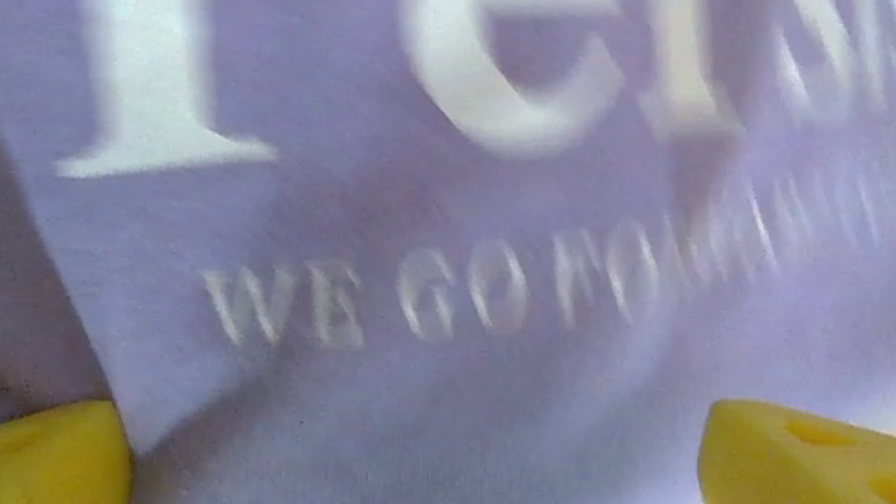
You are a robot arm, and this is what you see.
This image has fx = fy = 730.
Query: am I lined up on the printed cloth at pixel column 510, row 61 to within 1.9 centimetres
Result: no
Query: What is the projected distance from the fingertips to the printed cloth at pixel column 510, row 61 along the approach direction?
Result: Roughly 3.2 centimetres ahead of the tips.
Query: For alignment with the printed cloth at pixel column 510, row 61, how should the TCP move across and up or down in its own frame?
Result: Shift 1.4 centimetres to the right and 4.1 centimetres up.
